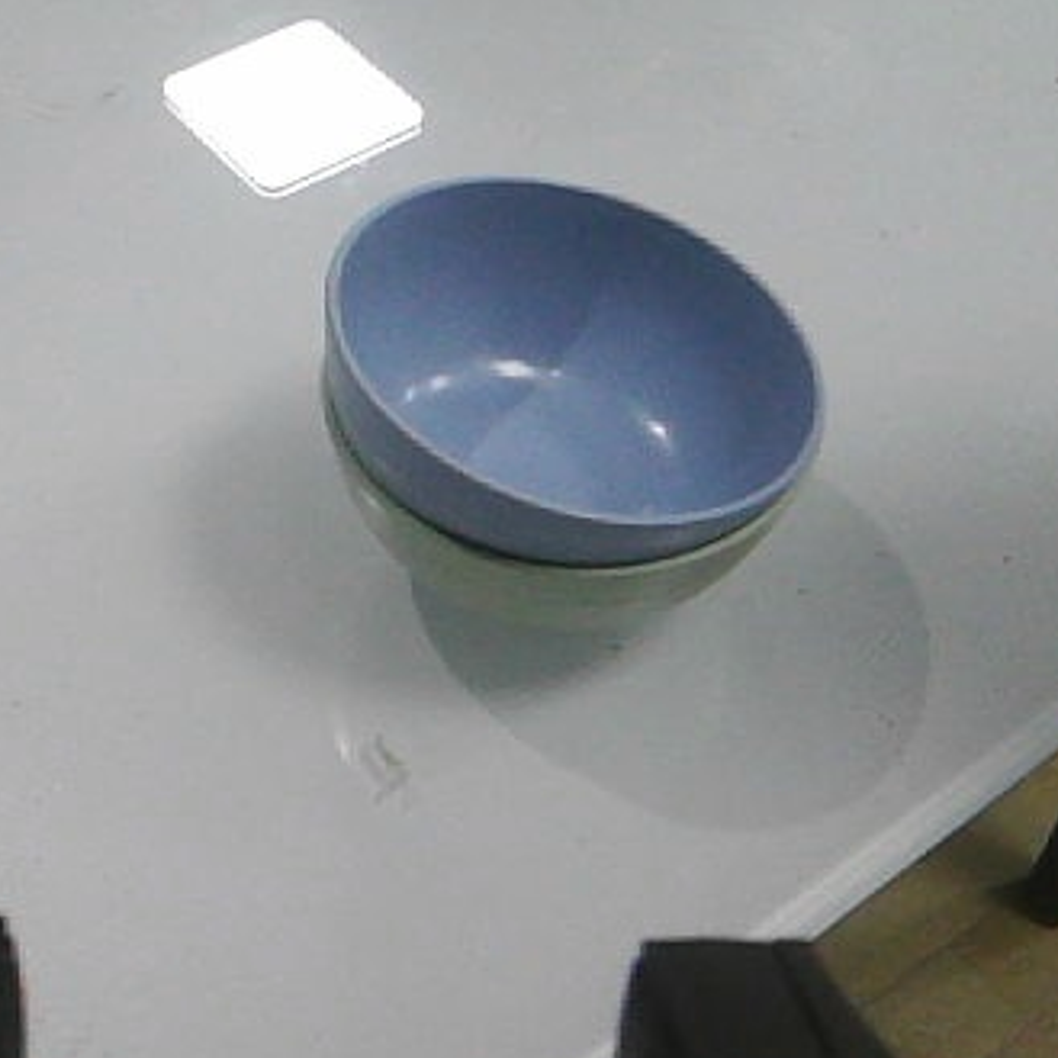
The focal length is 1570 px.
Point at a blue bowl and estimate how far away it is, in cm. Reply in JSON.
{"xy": [561, 371], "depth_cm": 47.9}
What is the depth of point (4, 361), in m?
0.52
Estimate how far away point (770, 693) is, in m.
0.44
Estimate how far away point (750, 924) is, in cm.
39.8
